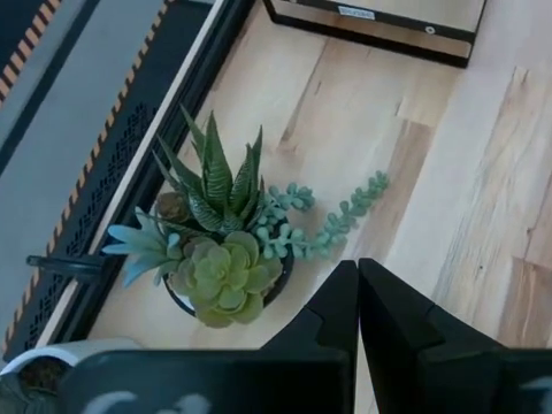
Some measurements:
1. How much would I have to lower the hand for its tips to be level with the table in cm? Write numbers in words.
twenty centimetres
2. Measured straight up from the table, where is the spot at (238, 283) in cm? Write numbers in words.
seven centimetres
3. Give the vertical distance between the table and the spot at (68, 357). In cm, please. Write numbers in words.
seven centimetres
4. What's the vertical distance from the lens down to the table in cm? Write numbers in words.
thirty-one centimetres
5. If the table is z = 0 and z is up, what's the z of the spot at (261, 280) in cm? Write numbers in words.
seven centimetres
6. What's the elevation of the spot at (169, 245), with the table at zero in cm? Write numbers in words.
nine centimetres
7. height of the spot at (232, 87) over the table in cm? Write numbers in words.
zero centimetres
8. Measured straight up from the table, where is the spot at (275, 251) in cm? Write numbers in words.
six centimetres
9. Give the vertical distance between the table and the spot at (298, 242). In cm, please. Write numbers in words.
six centimetres
